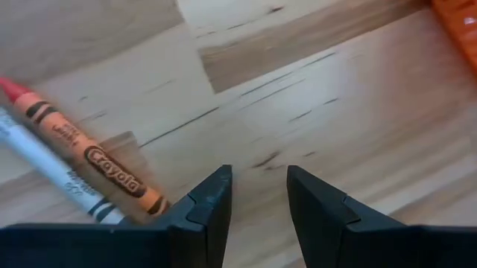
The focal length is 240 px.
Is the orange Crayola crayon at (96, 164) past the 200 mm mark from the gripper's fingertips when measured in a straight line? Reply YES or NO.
NO
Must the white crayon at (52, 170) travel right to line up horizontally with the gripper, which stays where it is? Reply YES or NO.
YES
